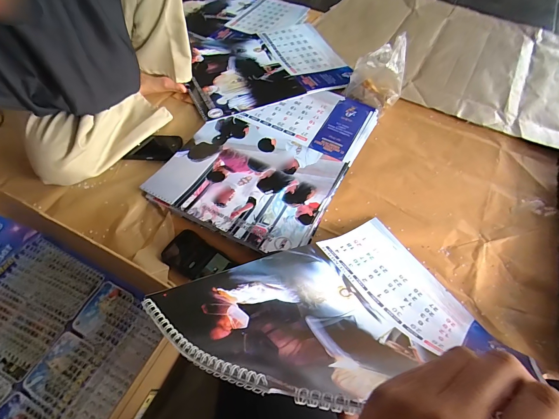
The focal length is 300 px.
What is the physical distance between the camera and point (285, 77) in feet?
3.010

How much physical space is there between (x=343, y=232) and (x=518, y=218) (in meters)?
0.418

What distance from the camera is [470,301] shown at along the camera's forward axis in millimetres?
595

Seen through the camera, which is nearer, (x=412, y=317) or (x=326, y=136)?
(x=412, y=317)

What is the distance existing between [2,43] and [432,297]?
88.3 cm

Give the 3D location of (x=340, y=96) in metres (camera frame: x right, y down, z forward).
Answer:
(0.181, -0.335, 0.880)

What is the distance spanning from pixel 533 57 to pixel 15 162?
158.0cm

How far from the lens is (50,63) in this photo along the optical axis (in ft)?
1.729

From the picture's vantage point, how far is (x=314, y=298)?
1.443ft

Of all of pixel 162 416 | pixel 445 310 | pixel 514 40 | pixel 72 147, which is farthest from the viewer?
pixel 514 40

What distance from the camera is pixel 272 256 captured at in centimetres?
45.9

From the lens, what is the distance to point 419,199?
717mm

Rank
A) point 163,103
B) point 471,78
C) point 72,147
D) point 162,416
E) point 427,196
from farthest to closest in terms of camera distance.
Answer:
point 471,78 → point 163,103 → point 427,196 → point 72,147 → point 162,416

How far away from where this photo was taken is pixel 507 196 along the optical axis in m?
0.748

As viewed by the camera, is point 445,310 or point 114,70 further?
point 114,70

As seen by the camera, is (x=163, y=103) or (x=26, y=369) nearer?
(x=26, y=369)

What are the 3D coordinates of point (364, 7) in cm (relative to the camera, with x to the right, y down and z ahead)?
(34.3, -81.4, 119.6)

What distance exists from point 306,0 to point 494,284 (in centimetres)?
133.4

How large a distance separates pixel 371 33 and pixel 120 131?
955 mm

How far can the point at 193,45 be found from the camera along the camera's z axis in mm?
990

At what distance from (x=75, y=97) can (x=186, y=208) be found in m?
0.316

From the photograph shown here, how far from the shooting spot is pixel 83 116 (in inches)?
25.92

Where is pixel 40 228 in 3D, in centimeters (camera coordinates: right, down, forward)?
(-48.1, 3.8, 59.8)
